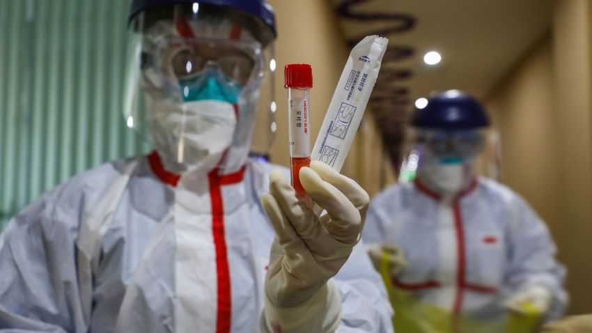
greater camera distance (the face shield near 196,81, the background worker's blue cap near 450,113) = The background worker's blue cap.
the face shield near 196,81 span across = 25.6 cm.
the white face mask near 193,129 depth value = 107.5 cm.
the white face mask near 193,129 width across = 12.8 cm.
